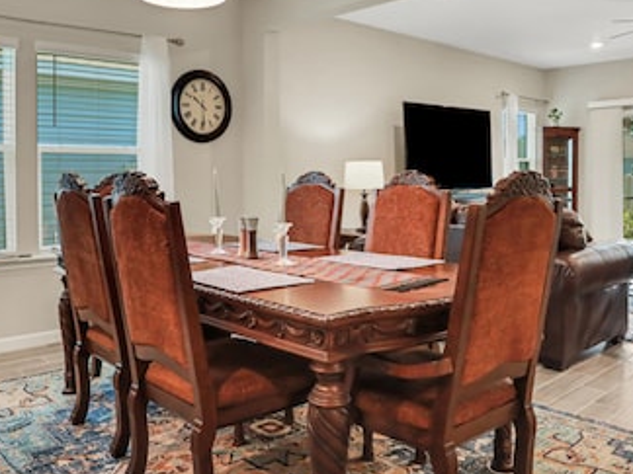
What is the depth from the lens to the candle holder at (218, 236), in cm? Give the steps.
Edge pixels: (217, 215), (217, 253)
True span across the line of sight: about 19.2 cm
Apparent span = 253 - 215 = 38 px
Focal length: about 630 px
Depth = focal length * true span / apparent span = 630 * 19.2 / 38 = 318.3 cm
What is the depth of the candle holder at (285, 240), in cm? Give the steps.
Edge pixels: (283, 221), (284, 266)
True span across the line of sight: about 19.0 cm
Apparent span = sqrt((284 - 283)^2 + (266 - 221)^2) = 45 px
Depth = focal length * true span / apparent span = 630 * 19.0 / 45 = 266.0 cm
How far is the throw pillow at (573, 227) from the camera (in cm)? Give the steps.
Edge pixels: (574, 210), (574, 252)
True span across the line of sight: about 25.0 cm
Apparent span = 252 - 210 = 42 px
Depth = focal length * true span / apparent span = 630 * 25.0 / 42 = 375.0 cm
